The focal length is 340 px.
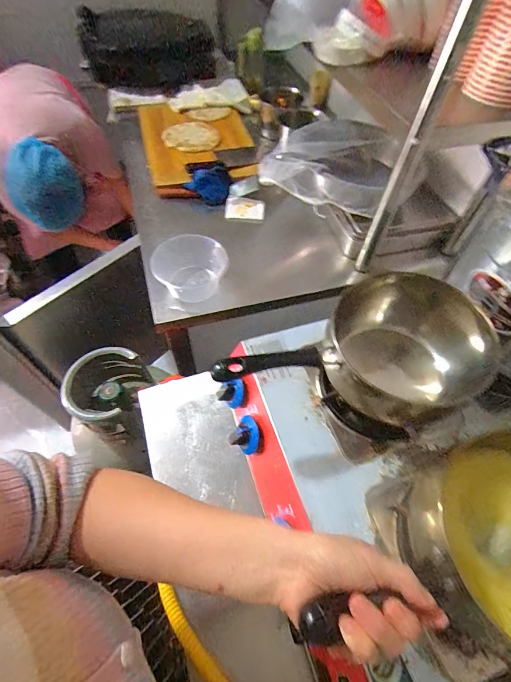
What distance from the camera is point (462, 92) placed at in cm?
68.3

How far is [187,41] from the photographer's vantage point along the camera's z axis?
3.570 ft

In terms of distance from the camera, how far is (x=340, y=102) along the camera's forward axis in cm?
139.1

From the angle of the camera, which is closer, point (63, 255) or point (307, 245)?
point (307, 245)

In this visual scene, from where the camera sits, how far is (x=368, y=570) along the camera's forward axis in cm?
23.9

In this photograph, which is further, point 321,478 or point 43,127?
point 43,127

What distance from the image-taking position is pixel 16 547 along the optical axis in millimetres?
239

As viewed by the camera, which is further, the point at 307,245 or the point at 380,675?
the point at 307,245

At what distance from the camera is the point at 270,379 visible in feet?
1.721

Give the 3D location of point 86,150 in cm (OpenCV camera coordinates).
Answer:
(-47.9, -54.2, 97.3)

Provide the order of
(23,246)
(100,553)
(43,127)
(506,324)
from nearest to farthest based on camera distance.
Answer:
(100,553)
(506,324)
(43,127)
(23,246)

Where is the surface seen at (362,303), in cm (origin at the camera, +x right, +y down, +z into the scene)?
(15.7, -5.4, 50.3)

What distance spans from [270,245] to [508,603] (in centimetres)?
93.4

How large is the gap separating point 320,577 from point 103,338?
2.659 ft

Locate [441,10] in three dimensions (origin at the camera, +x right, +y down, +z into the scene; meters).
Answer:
(0.395, -0.703, 0.729)

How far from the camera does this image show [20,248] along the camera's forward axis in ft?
4.426

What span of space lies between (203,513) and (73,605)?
0.338ft

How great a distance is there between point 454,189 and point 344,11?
45.0 centimetres

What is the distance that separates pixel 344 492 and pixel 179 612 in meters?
0.259

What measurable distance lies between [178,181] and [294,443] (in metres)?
0.807

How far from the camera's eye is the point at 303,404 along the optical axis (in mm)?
508

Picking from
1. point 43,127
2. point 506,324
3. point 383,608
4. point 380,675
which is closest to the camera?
point 383,608

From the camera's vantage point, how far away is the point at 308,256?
1095 millimetres
